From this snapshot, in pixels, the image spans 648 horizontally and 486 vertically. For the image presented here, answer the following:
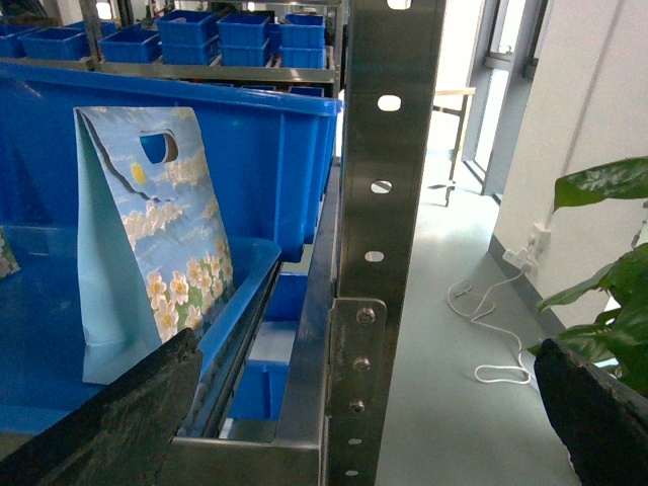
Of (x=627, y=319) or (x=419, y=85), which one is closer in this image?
(x=419, y=85)

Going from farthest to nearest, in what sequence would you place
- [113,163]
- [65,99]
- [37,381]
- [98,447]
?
[65,99], [37,381], [113,163], [98,447]

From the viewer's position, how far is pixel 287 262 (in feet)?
1.430

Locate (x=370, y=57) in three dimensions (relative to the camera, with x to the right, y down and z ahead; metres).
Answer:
(0.021, -0.102, 0.214)

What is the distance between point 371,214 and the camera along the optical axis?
10.07 inches

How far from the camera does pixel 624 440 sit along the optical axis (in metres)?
0.072

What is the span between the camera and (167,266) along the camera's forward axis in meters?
0.231

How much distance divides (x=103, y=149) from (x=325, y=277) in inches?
7.72

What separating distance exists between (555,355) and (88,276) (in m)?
0.209

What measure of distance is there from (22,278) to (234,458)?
30.2 cm

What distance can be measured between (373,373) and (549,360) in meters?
0.229

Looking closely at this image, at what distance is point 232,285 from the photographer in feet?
1.068

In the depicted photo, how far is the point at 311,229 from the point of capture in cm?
44.5

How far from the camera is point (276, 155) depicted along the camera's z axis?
38.9 cm

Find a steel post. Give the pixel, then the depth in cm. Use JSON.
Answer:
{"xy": [380, 233], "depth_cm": 26.2}

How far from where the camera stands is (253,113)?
0.374 m

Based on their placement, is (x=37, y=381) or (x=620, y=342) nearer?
(x=37, y=381)

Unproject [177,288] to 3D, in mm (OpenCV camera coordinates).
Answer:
(-90, 22, 238)
